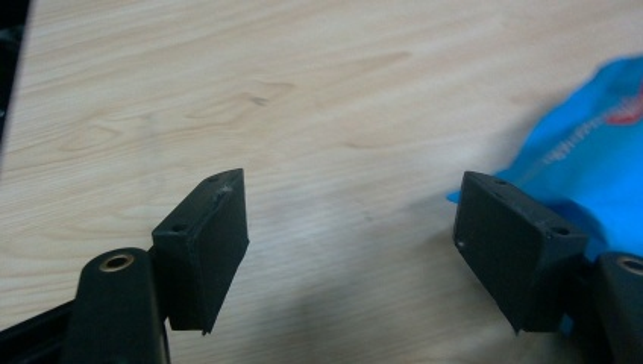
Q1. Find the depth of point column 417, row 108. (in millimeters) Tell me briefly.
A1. Point column 417, row 108 is at a depth of 176 mm.

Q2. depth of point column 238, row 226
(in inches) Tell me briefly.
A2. Along the camera's viewing axis, point column 238, row 226 is 3.7 in out.

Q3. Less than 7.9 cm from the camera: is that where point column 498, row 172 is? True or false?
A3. False

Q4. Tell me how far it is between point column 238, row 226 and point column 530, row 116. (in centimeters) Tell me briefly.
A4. Straight-line distance, point column 238, row 226 to point column 530, row 116: 15.8 cm.

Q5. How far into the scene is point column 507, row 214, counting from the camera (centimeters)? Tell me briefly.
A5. Point column 507, row 214 lies at roughly 7.9 cm from the camera.

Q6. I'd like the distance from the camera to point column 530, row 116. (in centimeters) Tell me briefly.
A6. The distance between the lens and point column 530, row 116 is 16.9 cm.

